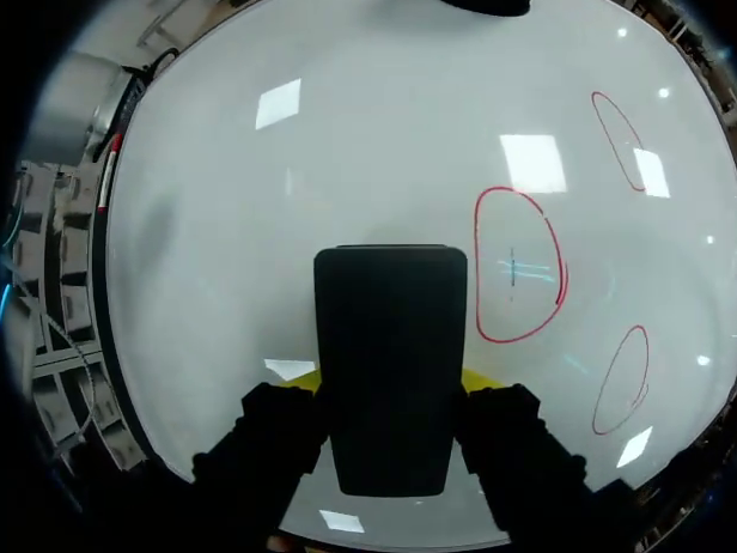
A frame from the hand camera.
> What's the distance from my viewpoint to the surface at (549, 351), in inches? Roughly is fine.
4 in.
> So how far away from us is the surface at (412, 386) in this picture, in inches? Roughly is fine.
3 in.
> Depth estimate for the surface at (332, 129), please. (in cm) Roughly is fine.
11 cm.
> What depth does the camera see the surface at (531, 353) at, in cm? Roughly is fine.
10 cm.
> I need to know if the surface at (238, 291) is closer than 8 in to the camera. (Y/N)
Y.
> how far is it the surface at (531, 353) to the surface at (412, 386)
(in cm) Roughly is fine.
6 cm.
